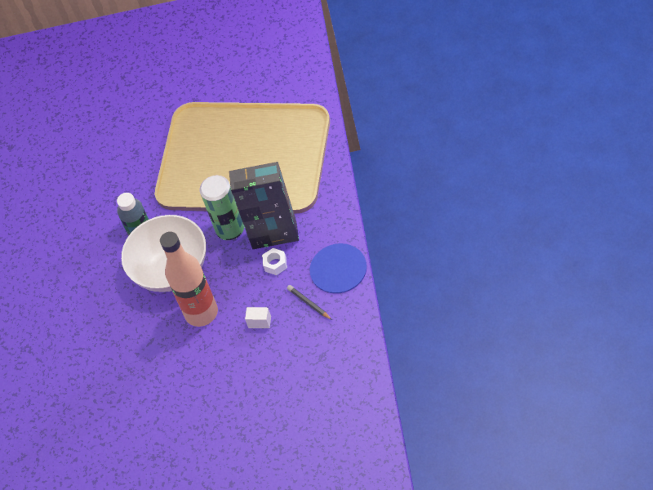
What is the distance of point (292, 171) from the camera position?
270.8 centimetres

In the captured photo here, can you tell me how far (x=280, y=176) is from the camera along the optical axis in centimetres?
248.5

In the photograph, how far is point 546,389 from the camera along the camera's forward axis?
3.07 metres

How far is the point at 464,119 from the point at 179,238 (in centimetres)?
105.5

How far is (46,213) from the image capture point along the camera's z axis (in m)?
2.75

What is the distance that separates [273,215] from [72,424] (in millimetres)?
490

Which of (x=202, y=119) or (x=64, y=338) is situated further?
(x=202, y=119)

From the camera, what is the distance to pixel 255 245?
2.62 m

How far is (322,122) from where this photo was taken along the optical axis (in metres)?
2.76

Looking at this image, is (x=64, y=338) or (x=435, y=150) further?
(x=435, y=150)

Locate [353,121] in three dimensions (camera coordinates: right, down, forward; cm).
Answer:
(6.2, -28.1, 338.8)

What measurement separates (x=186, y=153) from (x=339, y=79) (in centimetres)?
60.1

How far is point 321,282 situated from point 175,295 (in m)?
0.26

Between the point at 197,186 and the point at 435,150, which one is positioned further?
the point at 435,150

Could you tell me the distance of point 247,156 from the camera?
2743 millimetres

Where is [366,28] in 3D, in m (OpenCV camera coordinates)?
(0.100, -0.536, 3.679)

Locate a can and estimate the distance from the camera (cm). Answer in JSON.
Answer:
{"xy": [221, 207], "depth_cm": 256.2}

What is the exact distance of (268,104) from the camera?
278.9 cm

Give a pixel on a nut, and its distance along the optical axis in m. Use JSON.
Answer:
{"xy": [272, 256], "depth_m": 2.607}
